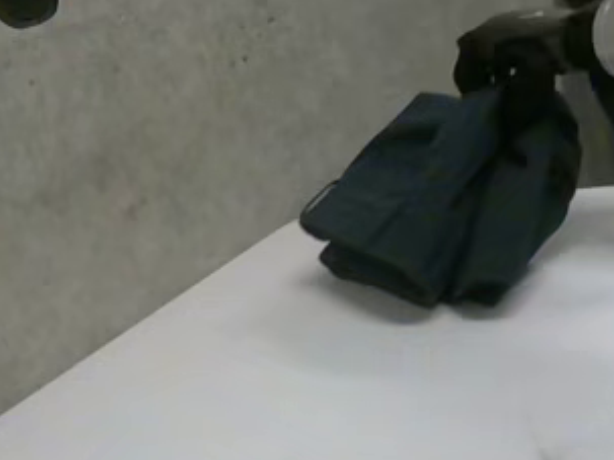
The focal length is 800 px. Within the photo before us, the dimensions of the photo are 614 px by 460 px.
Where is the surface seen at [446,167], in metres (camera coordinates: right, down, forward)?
(0.111, -0.050, 0.626)

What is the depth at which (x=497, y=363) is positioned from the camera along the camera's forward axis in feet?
1.713

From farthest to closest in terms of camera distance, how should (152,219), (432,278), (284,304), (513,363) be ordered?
1. (152,219)
2. (284,304)
3. (432,278)
4. (513,363)

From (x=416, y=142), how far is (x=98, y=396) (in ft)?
1.126

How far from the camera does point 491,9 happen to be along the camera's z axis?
1.456 m

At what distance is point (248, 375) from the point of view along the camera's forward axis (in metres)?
0.624

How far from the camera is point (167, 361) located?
706 mm

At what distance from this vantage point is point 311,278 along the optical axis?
0.785 metres

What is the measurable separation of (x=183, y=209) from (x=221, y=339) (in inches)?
8.63

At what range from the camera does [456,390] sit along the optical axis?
509 mm

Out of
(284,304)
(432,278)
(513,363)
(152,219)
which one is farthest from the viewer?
(152,219)

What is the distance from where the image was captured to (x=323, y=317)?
688 millimetres

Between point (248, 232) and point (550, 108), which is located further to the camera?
point (248, 232)

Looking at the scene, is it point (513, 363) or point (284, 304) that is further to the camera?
point (284, 304)

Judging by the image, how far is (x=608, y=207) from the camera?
707mm

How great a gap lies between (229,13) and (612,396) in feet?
2.196

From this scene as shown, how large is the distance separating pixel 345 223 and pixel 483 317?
0.457ft

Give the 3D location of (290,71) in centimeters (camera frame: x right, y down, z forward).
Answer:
(-2.1, -20.6, 102.9)

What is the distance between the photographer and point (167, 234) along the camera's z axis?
869mm

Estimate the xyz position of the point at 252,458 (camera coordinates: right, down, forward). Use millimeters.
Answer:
(-34, 145, 511)

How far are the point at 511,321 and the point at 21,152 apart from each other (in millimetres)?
467

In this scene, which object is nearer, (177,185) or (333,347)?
(333,347)

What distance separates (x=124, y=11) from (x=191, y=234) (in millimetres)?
251
